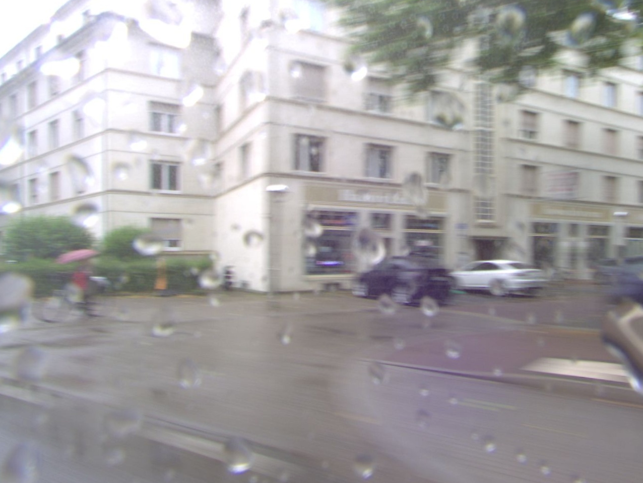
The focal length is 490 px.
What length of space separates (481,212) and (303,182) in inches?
478

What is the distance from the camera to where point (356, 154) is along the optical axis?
22.7 m

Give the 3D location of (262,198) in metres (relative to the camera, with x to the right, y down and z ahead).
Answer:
(-2.41, -1.75, 21.39)

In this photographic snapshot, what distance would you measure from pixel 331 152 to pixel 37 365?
53.8ft

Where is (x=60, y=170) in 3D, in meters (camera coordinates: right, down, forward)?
(-15.52, -4.06, 32.22)

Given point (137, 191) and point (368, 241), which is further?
point (137, 191)

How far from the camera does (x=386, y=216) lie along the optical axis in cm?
2358

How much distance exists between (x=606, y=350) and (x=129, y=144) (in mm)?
25744

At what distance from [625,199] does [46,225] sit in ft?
109

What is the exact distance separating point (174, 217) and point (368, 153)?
11495mm

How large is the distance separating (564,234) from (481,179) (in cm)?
664

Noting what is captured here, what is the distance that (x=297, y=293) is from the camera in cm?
2083

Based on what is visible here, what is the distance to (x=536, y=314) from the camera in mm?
12970

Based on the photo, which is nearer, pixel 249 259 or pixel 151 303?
pixel 151 303

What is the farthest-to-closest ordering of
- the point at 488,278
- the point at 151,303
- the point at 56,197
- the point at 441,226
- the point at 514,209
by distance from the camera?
the point at 56,197
the point at 514,209
the point at 441,226
the point at 488,278
the point at 151,303

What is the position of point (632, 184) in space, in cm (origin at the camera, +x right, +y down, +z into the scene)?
(2112, -375, 3137)

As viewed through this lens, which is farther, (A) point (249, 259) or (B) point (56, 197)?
(B) point (56, 197)

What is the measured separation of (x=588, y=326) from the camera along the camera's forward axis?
1040 cm

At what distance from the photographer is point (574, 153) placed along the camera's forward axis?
94.8ft

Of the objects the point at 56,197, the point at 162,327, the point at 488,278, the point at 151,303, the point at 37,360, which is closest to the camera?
the point at 37,360

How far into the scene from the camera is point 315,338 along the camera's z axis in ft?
30.4

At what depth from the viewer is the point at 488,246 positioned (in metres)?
26.5

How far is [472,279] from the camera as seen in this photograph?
20808 millimetres
